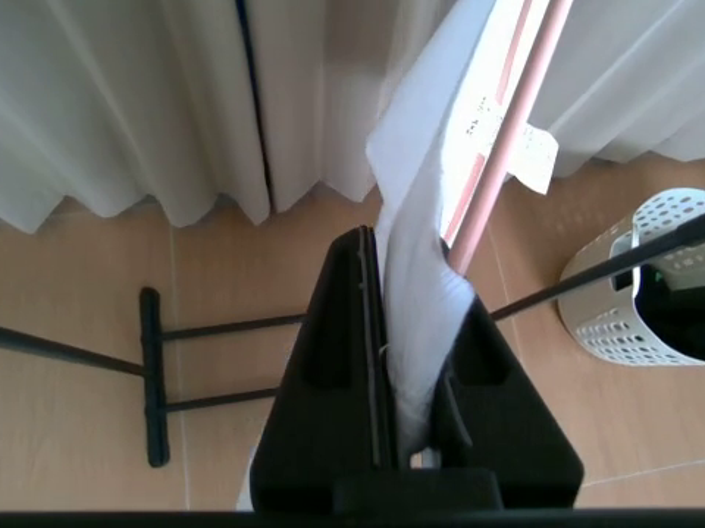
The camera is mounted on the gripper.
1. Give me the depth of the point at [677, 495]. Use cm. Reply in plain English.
Roughly 114.3 cm.
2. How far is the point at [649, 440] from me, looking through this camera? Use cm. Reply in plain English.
118.1 cm.
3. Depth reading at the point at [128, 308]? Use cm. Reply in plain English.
About 114.5 cm from the camera.
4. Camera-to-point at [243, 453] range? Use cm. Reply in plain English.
Its depth is about 107.7 cm.
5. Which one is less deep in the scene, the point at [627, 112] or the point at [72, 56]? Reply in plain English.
That's the point at [72, 56].
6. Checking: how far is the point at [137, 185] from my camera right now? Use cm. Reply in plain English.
I'd estimate 111.7 cm.
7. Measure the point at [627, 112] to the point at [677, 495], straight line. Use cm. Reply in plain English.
Roughly 91.7 cm in a straight line.
